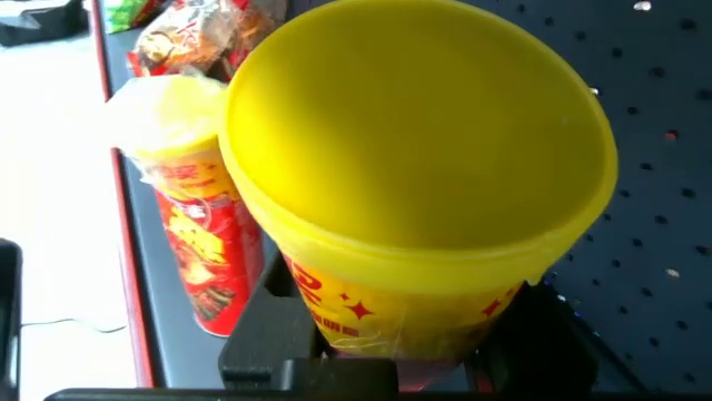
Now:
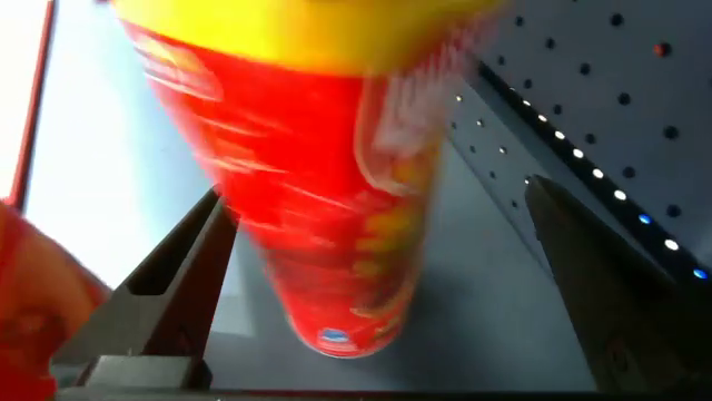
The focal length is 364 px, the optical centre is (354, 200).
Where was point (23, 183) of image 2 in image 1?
[130, 230]
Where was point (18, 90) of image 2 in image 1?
[106, 171]
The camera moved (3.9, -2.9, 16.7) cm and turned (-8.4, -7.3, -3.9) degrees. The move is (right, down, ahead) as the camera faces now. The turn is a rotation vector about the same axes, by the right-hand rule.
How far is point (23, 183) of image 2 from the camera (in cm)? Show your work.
Same point in image 1: (130, 230)
Lens distortion: small
With the camera's turn undone = (130, 230) rotated by (8.4, 7.3, 3.9) degrees = (190, 163)
Disparity in x = 190 - 23 = 167 px
Pixels from centre = 190 - 354 = -164 px
Depth = (focal length * move right - pixels from centre * move ahead) / disparity = (364 * 3.9 - (-164) * 16.7) / 167 = (1419.6 - (-2738.8)) / 167 = 4158.4 / 167 = 24.9 cm
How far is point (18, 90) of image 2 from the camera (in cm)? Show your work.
Same point in image 1: (106, 171)
Lens distortion: small
With the camera's turn undone = (106, 171) rotated by (8.4, 7.3, 3.9) degrees = (168, 106)
Disparity in x = 168 - 18 = 150 px
Pixels from centre = 168 - 354 = -186 px
Depth = (focal length * move right - pixels from centre * move ahead) / disparity = (364 * 3.9 - (-186) * 16.7) / 150 = (1419.6 - (-3106.2)) / 150 = 4525.8 / 150 = 30.2 cm
